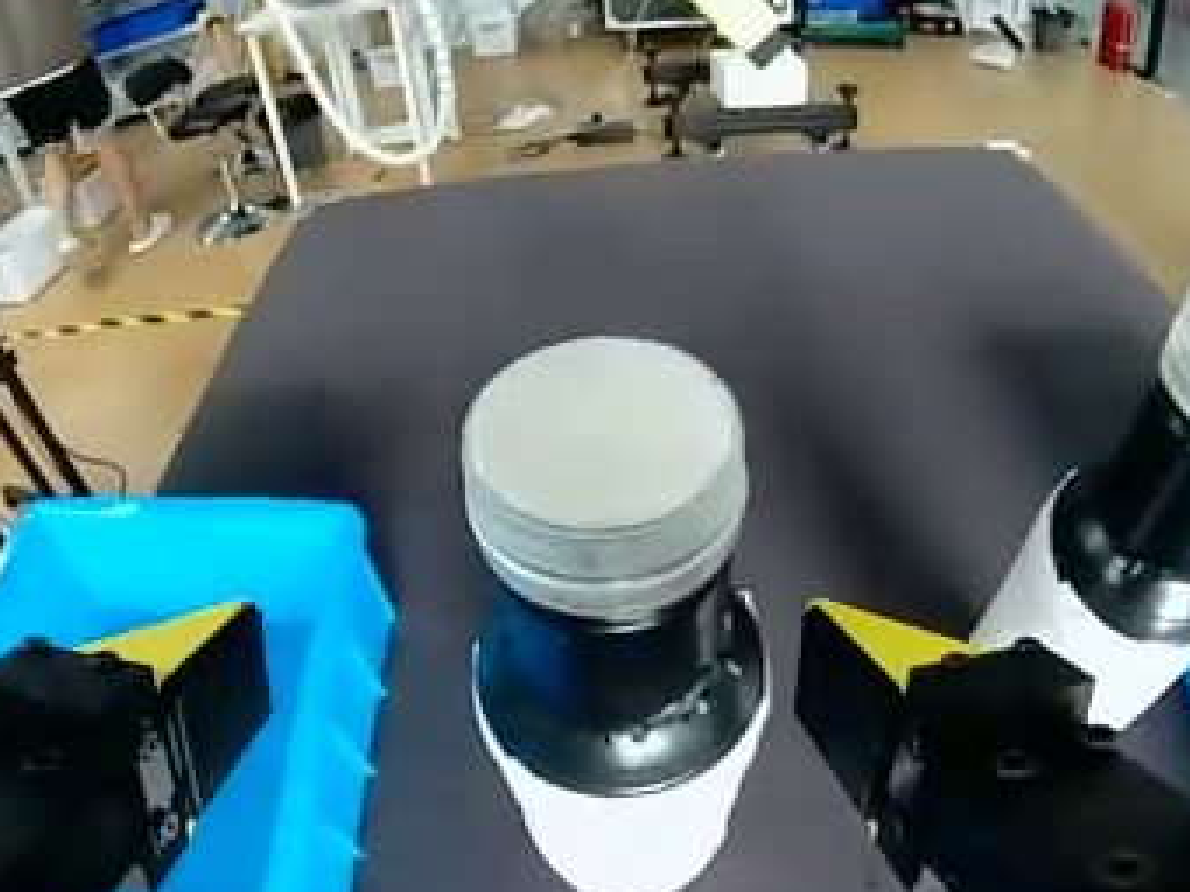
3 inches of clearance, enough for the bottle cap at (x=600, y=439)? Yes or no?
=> yes
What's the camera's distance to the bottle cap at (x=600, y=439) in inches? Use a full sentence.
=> The bottle cap at (x=600, y=439) is at a depth of 4 inches.
